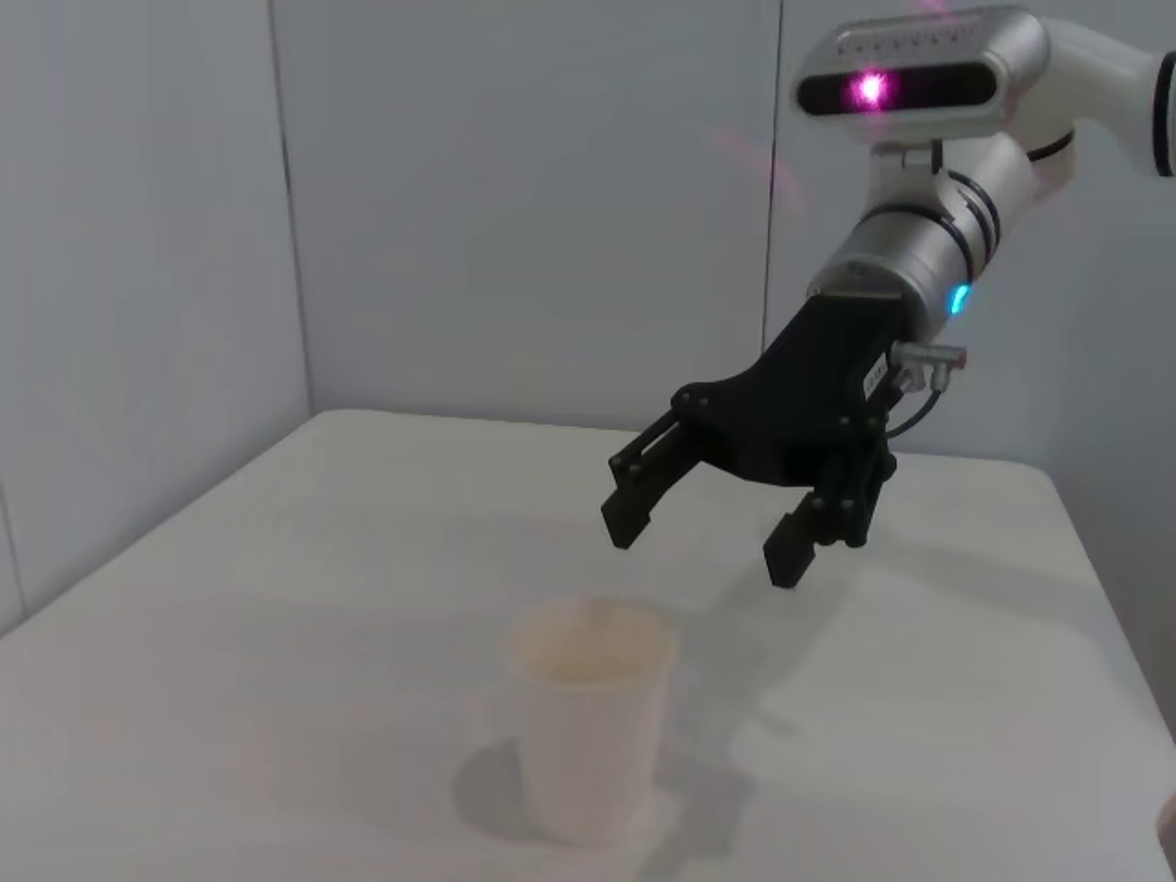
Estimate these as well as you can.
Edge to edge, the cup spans 6 cm.
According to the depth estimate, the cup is 43 cm from the camera.
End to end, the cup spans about 10 cm.
